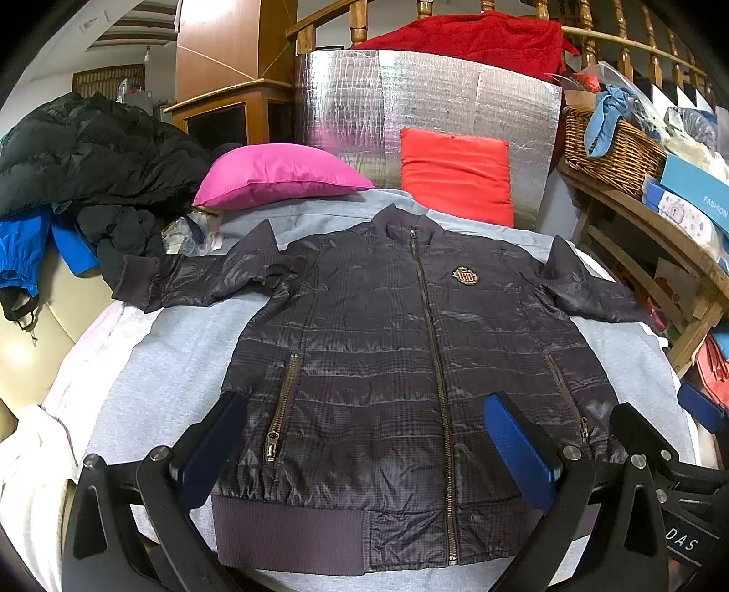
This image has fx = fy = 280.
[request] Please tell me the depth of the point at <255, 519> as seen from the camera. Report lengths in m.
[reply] About 0.185 m from the camera.
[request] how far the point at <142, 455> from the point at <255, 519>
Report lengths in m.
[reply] I'd say 0.170 m.
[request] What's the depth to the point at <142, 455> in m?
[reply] It's 0.221 m away.
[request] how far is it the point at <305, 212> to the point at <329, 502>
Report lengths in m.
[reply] Straight line: 0.596 m.
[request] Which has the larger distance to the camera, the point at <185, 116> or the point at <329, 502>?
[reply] The point at <185, 116> is more distant.
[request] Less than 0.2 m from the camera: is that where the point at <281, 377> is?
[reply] Nope
